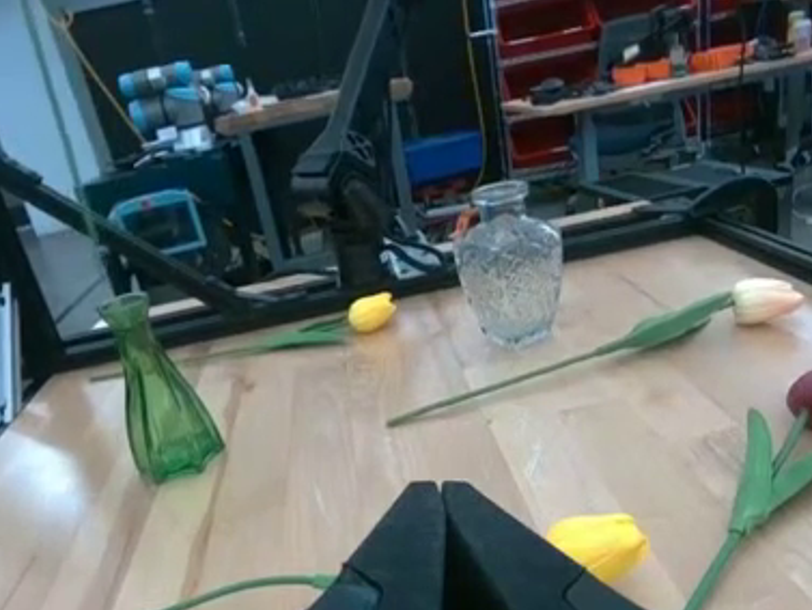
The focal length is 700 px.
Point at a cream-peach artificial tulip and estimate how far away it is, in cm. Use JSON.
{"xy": [770, 298], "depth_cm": 51.4}
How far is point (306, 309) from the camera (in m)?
0.757
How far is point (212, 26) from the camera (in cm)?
433.1
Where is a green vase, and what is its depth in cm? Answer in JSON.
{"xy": [175, 438], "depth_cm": 49.7}
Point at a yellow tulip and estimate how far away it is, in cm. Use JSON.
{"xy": [602, 542], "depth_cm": 30.4}
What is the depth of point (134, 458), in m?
0.511
